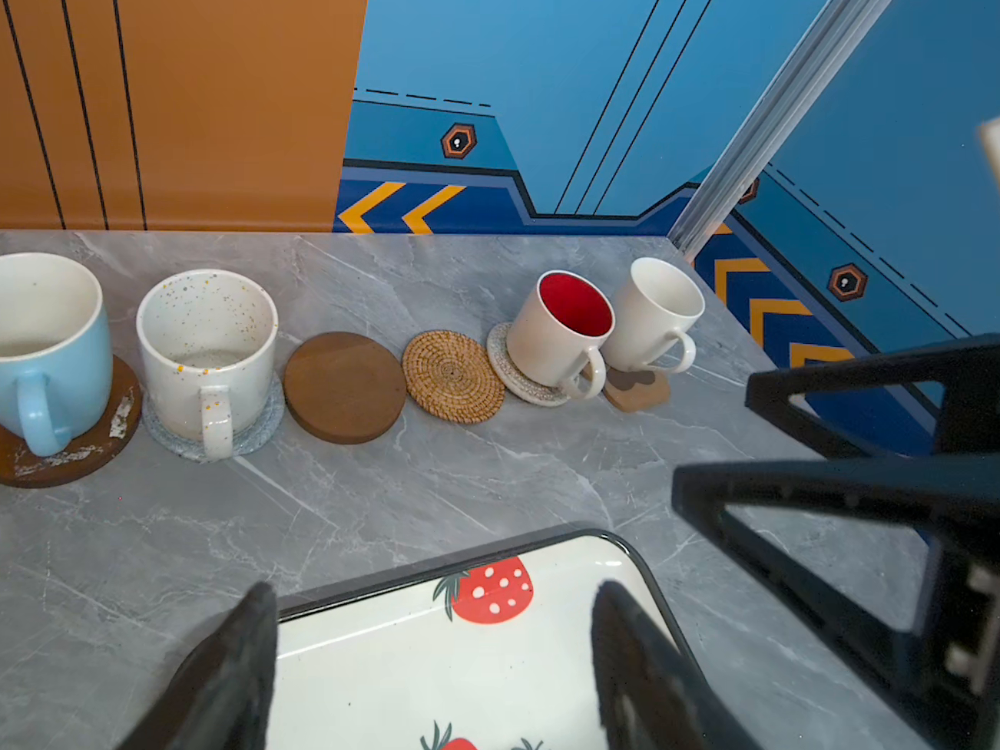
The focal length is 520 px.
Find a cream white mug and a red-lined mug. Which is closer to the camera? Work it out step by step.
Cream white mug: at (206, 315), depth ≈ 40.6 cm
Red-lined mug: at (560, 332), depth ≈ 47.8 cm
Depths: 40.6 < 47.8
Closer: cream white mug
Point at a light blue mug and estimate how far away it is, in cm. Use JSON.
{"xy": [18, 318], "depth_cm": 33.8}
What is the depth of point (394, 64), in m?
0.524
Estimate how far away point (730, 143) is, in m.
0.775
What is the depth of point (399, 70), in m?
0.529
